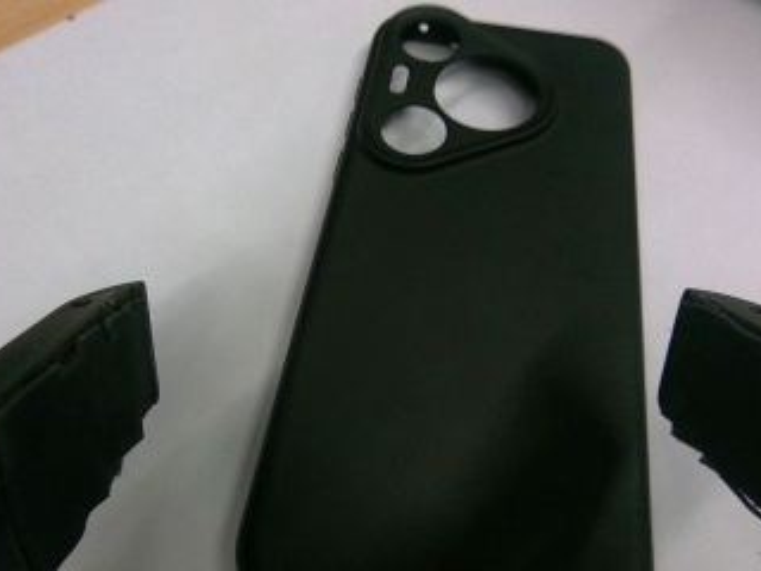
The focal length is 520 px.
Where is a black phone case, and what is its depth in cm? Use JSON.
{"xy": [455, 448], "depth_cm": 10.3}
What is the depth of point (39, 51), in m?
0.169
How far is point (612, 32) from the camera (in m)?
0.171
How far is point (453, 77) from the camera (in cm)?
15.4
